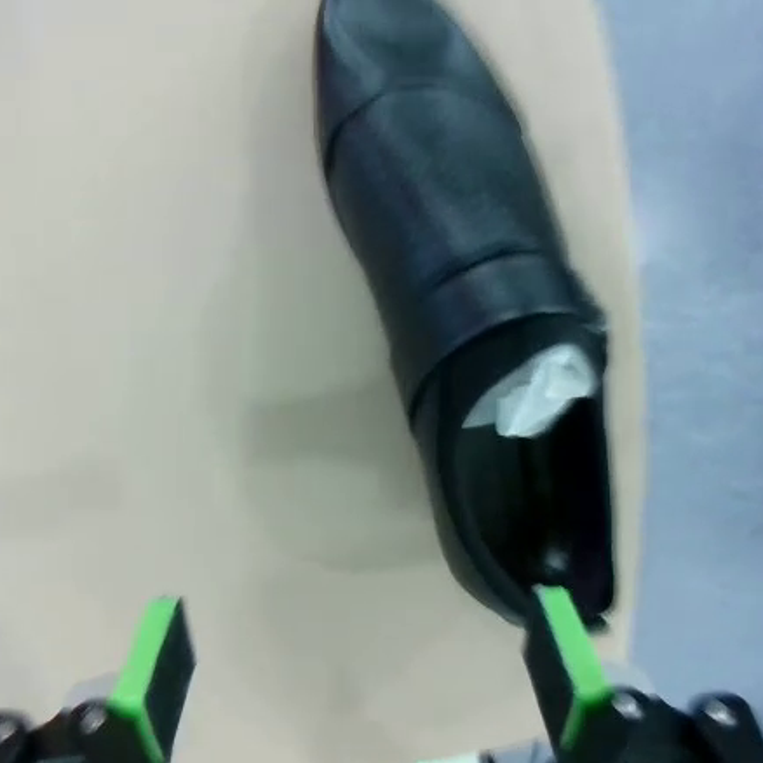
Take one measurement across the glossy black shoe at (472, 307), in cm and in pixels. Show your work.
Actual size: about 6.6 cm
Opposite edges: (387, 335), (573, 275)
Size in pixels = sqrt((573 - 387)^2 + (335 - 275)^2) = 195 px
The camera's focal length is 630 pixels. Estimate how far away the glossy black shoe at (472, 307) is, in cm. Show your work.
Depth = focal length * actual size / size in pixels = 630 * 6.6 / 195 = 21.3 cm
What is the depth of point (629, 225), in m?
0.272
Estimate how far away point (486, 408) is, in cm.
20.1
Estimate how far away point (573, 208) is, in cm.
26.7
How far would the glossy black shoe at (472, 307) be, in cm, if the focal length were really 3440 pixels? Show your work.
Depth = focal length * actual size / size in pixels = 3440 * 6.6 / 195 = 116.4 cm
